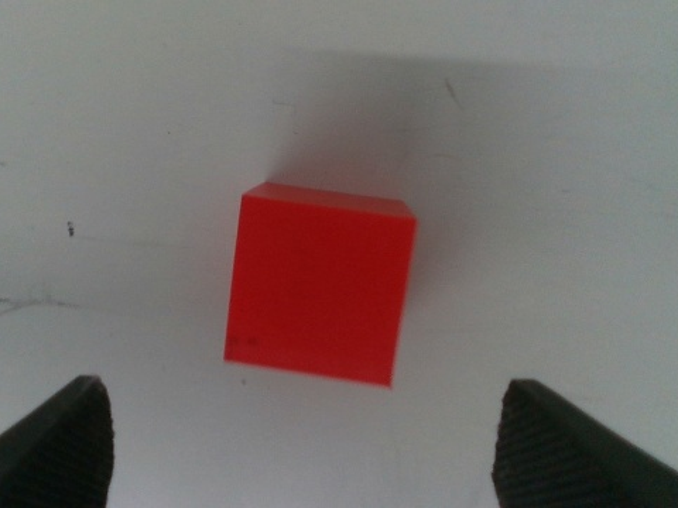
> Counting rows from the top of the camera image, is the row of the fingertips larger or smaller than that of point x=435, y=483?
The row number is smaller for the fingertips.
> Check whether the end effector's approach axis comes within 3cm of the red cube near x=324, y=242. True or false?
True
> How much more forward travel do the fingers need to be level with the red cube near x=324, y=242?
Something like 6.4cm.
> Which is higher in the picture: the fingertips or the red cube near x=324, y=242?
The red cube near x=324, y=242 is higher in the picture.
